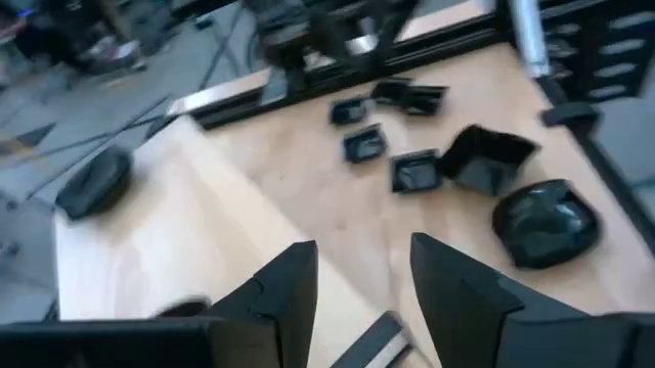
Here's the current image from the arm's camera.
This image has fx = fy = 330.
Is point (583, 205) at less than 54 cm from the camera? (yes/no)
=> Yes
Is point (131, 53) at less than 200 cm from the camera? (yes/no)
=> No
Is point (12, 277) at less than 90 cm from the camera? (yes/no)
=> No
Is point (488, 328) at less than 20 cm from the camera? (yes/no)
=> Yes
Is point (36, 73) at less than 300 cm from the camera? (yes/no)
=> No
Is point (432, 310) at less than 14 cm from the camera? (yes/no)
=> Yes
